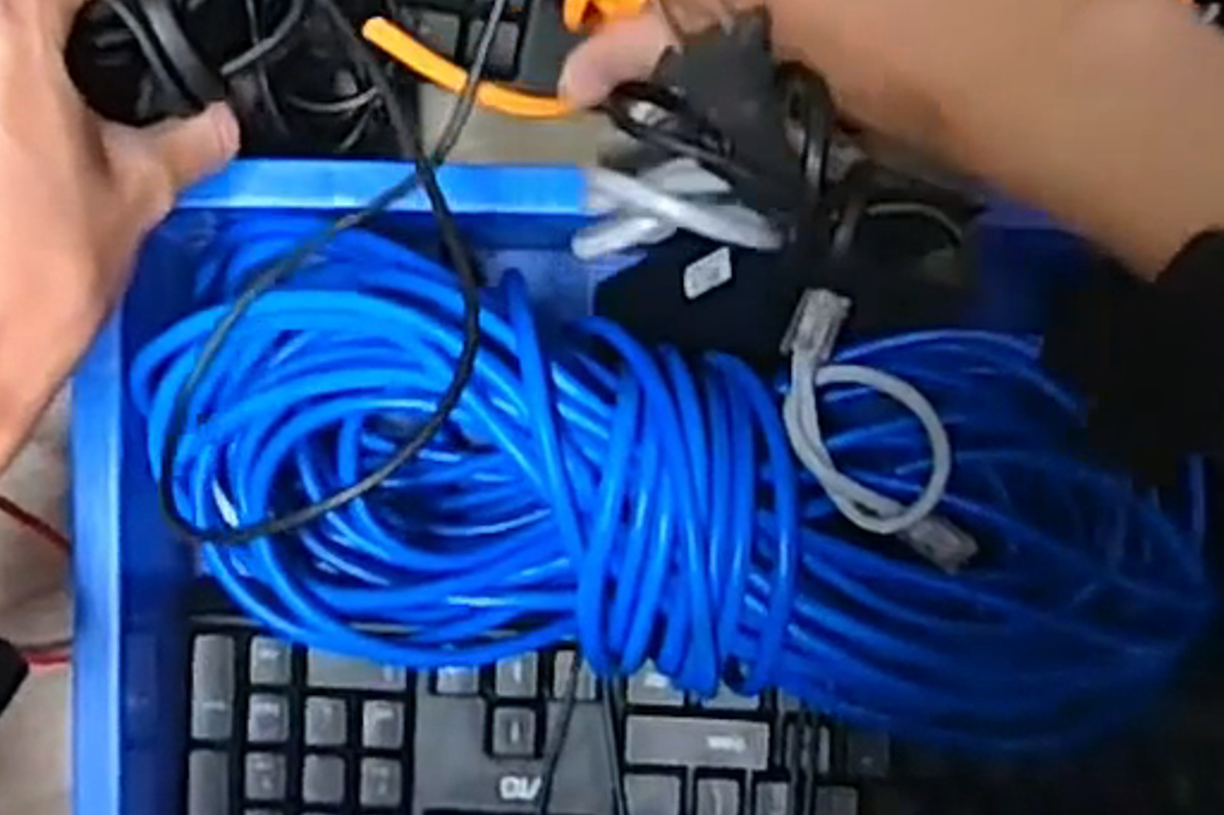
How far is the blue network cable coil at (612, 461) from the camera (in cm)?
44.9
